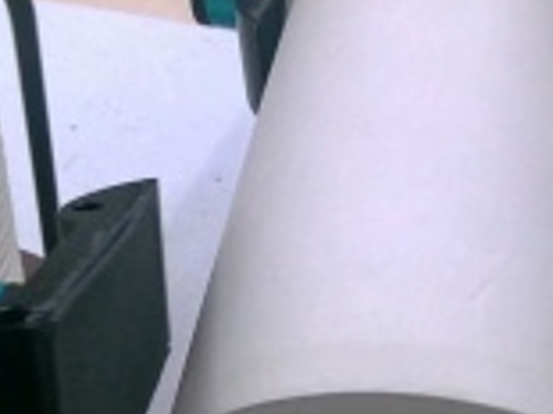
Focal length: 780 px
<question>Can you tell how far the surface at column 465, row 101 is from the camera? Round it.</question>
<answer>About 10 centimeters</answer>
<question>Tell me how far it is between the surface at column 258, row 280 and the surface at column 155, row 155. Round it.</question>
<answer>About 30 centimeters</answer>
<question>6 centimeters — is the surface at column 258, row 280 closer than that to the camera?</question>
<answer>No</answer>
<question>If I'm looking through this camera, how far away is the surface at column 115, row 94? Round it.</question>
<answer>About 43 centimeters</answer>
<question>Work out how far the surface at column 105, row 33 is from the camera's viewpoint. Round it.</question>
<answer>About 49 centimeters</answer>
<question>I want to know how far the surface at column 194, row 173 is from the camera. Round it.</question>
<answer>About 37 centimeters</answer>
